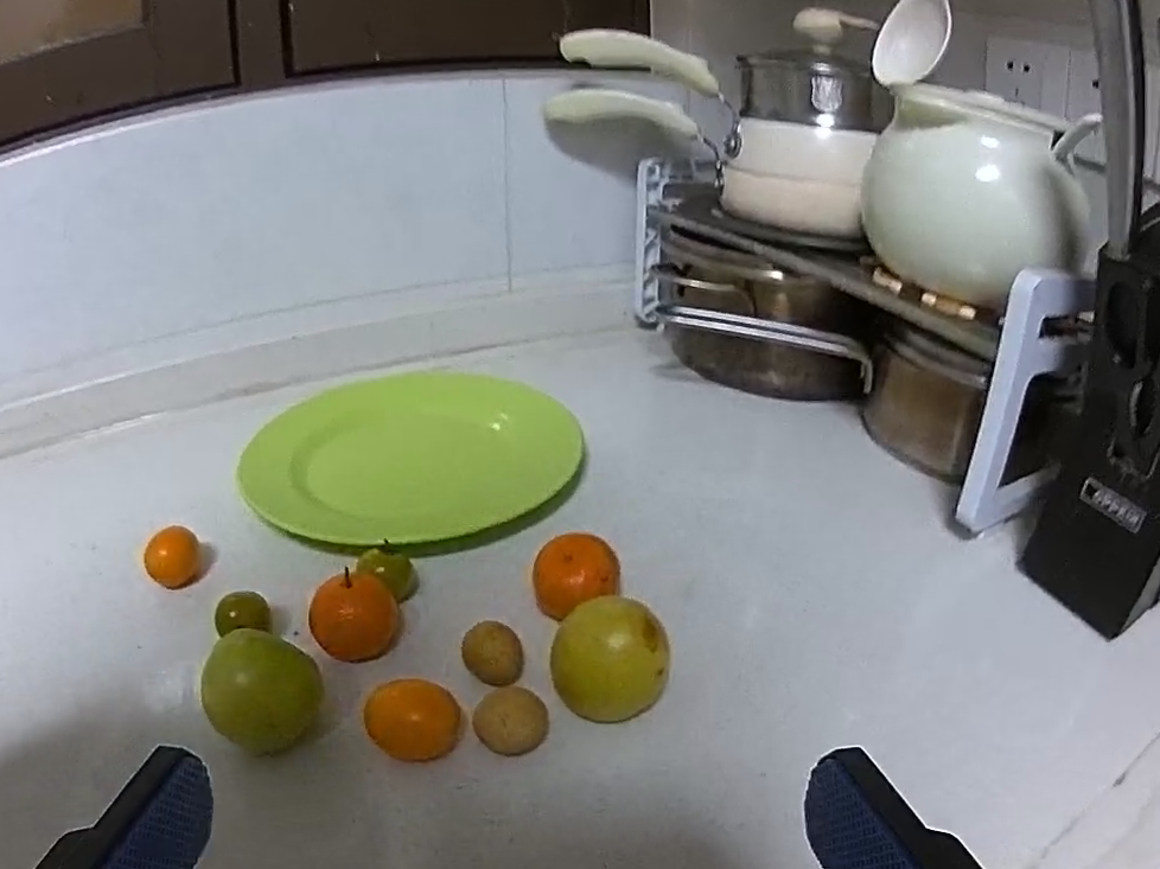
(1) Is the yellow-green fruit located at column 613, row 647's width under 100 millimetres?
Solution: Yes
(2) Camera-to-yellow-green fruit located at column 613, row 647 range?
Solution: Its depth is about 274 millimetres.
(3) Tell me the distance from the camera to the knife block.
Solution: That's 285 millimetres.
